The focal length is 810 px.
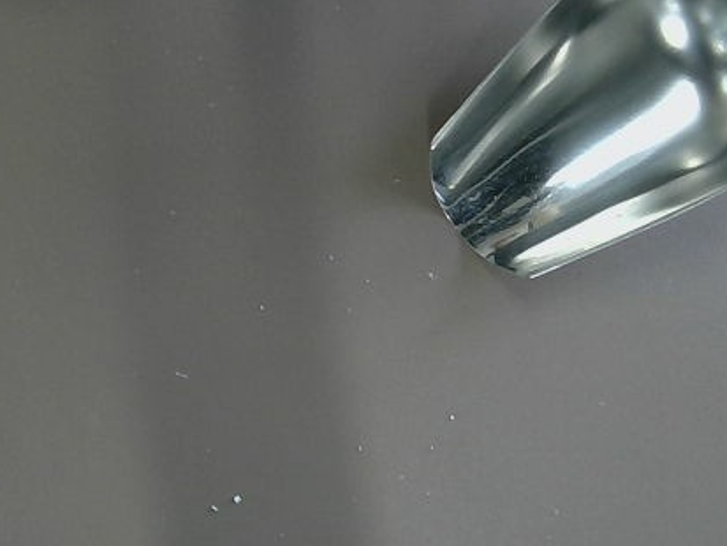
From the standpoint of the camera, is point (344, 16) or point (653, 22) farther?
point (344, 16)

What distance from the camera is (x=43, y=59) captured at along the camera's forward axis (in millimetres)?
357

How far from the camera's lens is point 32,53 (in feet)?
1.174

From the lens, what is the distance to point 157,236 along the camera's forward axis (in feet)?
1.180

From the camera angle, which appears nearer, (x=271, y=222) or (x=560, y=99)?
(x=560, y=99)

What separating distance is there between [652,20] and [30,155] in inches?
10.49

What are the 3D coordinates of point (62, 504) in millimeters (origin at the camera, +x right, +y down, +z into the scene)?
(-134, 103, 374)

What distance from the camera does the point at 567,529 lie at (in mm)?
354

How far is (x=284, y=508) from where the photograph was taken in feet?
1.198

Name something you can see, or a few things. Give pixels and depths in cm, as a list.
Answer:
- metal scoop [622,103]: 31.3 cm

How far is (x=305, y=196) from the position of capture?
0.352m

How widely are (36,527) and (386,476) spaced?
0.160 metres

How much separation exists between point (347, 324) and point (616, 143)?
136 mm

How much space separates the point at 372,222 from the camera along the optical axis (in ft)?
1.152

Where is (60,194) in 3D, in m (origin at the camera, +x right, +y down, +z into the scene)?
(-0.132, -0.034, 0.362)

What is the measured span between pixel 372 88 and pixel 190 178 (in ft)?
0.288

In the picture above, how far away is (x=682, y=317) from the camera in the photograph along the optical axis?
1.123 feet
